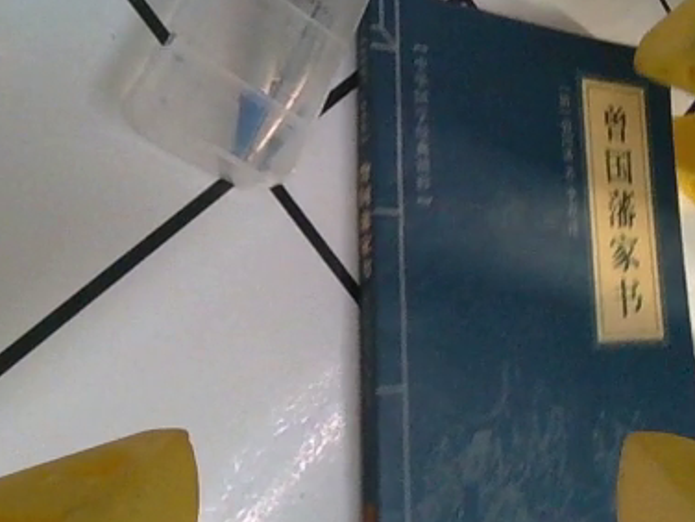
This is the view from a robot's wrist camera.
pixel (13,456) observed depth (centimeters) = 16.5
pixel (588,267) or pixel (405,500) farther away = pixel (588,267)
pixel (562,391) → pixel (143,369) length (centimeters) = 13.1
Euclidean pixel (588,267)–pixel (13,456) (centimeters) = 17.7
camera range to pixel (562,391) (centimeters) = 23.6
